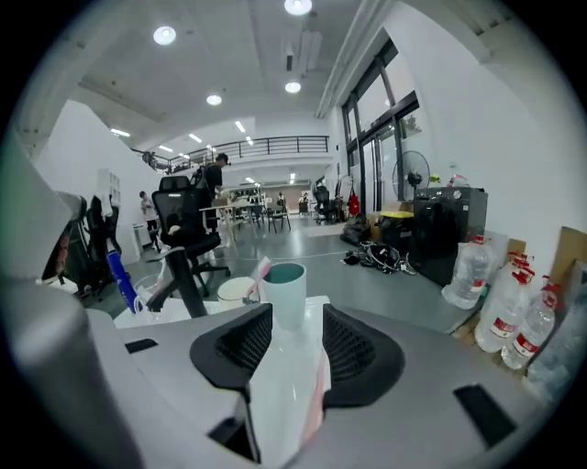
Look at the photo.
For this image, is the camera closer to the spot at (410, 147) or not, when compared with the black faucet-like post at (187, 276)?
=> no
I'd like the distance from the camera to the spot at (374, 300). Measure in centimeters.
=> 94.5 centimeters
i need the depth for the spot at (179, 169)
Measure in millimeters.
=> 5149 millimeters
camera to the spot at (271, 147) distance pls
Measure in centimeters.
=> 540.2 centimeters
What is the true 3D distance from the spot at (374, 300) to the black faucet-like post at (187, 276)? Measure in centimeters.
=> 115.8 centimeters
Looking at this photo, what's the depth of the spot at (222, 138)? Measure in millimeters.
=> 5404 millimeters
